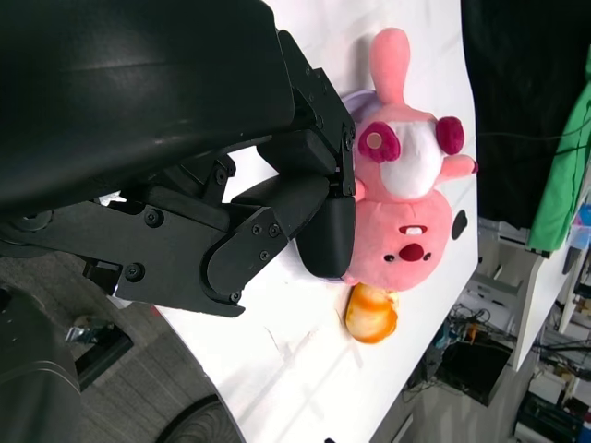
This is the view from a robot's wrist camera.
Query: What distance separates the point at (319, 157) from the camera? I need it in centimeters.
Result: 13.6 cm
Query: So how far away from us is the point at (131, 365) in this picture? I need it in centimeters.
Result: 114.2 cm
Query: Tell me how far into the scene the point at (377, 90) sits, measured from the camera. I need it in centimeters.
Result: 36.1 cm
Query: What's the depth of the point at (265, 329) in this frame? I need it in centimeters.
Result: 38.1 cm
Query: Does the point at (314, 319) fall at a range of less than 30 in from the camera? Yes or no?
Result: yes
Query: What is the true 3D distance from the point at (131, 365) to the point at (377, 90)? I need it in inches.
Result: 45.2 in
